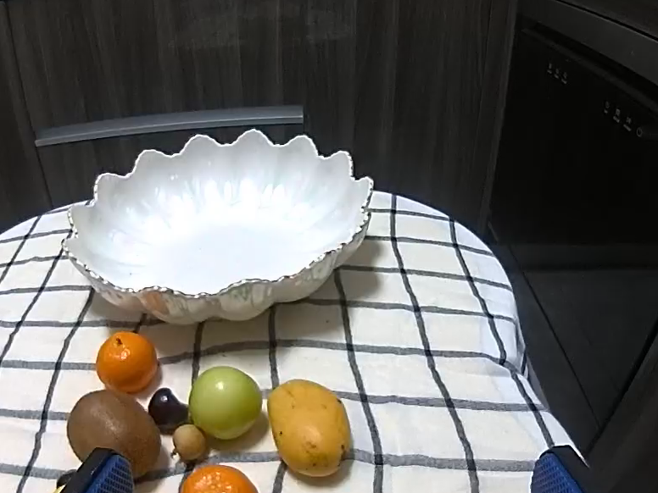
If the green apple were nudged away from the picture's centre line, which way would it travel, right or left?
left
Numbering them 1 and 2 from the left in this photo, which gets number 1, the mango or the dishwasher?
the mango
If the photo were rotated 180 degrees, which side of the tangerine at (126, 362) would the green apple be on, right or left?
left
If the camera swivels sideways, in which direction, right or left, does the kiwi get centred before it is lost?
left
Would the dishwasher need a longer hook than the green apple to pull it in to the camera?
yes
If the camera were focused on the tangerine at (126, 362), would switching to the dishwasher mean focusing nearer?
no
